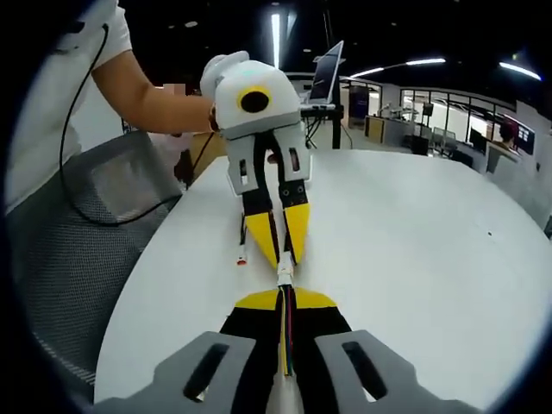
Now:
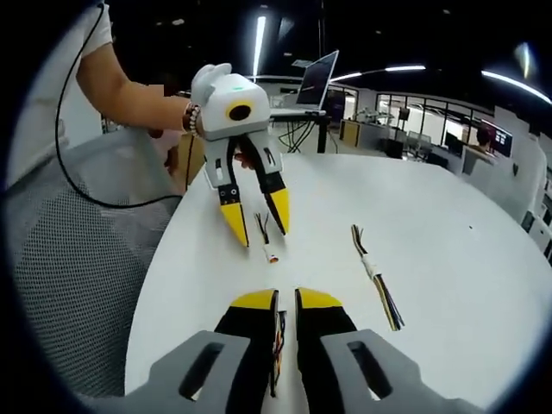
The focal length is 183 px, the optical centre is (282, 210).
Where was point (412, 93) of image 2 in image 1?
[435, 88]
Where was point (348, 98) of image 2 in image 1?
[371, 94]
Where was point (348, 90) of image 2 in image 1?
[371, 86]
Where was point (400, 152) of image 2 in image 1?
[426, 149]
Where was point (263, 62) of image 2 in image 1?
[281, 59]
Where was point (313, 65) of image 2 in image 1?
[323, 59]
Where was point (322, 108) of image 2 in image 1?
[330, 102]
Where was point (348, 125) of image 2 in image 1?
[372, 121]
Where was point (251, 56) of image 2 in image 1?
[269, 54]
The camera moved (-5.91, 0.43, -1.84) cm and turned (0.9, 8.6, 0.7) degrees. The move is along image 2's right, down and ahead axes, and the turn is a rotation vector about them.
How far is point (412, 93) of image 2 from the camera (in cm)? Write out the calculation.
Same point in image 1: (435, 88)
Lens distortion: too large to triangulate
Estimated depth ≈ 390.1 cm
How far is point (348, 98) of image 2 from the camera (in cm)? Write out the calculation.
Same point in image 1: (371, 94)
Lens distortion: too large to triangulate
Estimated depth ≈ 526.5 cm
